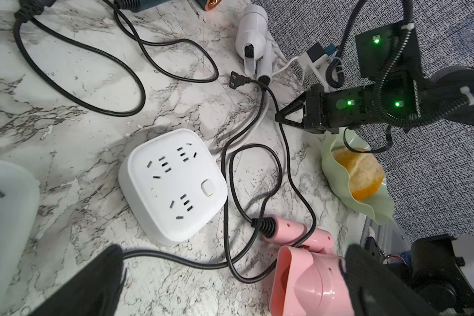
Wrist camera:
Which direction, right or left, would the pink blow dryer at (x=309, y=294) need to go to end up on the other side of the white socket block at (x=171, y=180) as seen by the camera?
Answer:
left
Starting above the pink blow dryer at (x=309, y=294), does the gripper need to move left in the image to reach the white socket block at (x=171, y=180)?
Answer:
yes
